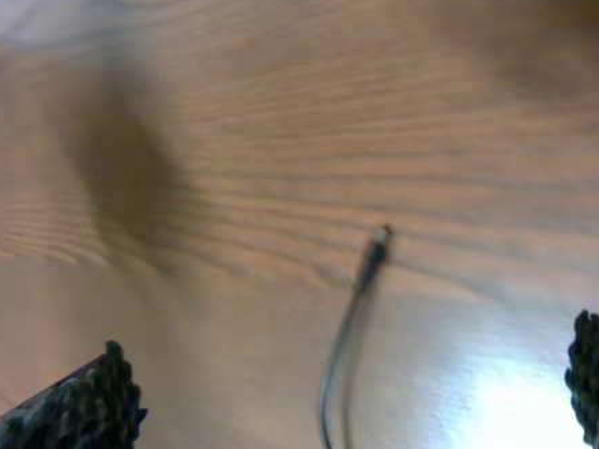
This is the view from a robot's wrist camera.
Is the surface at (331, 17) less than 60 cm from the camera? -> yes
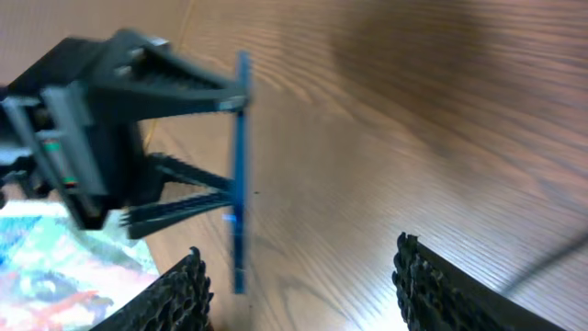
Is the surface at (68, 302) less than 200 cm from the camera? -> yes
